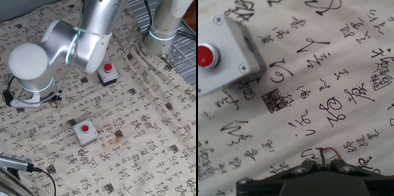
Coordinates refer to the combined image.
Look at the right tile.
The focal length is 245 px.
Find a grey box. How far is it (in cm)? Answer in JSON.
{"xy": [214, 54], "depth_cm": 27.2}
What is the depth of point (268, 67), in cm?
36.6
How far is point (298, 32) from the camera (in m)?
0.359
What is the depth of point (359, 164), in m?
0.391
